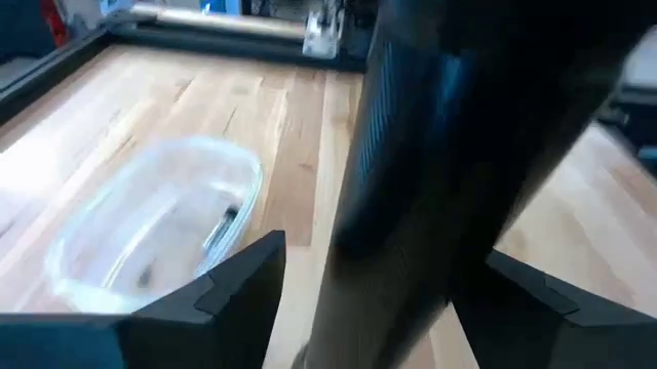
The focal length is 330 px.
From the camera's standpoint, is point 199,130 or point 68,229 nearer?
point 68,229

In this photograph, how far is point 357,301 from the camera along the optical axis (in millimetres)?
88

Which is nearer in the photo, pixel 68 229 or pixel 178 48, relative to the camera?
pixel 68 229

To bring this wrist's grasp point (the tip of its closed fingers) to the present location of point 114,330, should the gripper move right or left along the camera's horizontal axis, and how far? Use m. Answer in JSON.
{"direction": "left", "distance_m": 0.033}

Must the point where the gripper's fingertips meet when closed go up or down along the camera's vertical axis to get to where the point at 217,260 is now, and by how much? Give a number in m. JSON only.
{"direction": "down", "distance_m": 0.035}

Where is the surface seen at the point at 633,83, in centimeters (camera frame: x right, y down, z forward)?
(49.8, -17.0, 54.2)

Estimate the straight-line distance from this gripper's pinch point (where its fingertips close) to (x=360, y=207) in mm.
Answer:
39

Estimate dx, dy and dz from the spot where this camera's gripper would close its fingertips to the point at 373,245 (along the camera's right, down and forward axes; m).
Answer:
(-0.001, -0.006, -0.034)

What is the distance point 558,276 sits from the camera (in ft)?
0.915

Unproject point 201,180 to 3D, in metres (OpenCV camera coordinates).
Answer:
(-0.118, -0.005, 0.303)

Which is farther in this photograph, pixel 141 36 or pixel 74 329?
pixel 141 36

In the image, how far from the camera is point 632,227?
33.3 cm

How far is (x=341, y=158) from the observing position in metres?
0.356

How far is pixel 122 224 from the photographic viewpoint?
0.261 meters

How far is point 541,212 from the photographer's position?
1.088 feet

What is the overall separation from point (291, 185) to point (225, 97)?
0.174 metres

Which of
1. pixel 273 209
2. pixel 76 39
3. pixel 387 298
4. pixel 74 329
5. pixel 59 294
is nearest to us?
pixel 74 329

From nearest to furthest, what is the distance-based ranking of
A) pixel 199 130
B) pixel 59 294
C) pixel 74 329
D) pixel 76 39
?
pixel 74 329
pixel 59 294
pixel 199 130
pixel 76 39

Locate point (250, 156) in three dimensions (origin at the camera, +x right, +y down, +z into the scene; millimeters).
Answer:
(-67, -26, 280)

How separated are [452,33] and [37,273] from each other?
0.294 meters

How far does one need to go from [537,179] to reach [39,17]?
255.8 cm

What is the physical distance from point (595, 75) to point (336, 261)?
66 millimetres

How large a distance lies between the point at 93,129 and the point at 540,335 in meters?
0.411

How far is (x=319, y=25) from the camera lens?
0.548 meters

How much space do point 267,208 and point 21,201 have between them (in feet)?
0.647

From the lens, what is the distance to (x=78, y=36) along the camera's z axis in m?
0.461

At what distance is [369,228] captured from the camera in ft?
0.243
